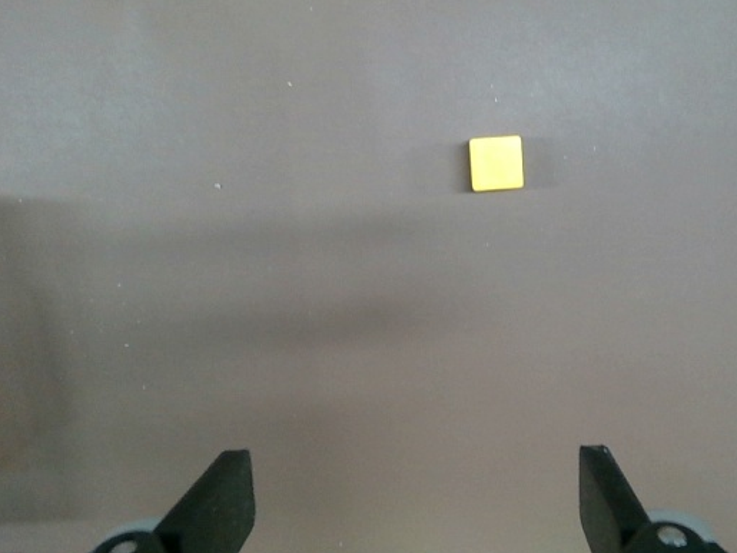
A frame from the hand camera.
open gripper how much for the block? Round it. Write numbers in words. two inches
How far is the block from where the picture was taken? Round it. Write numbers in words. twenty-one inches
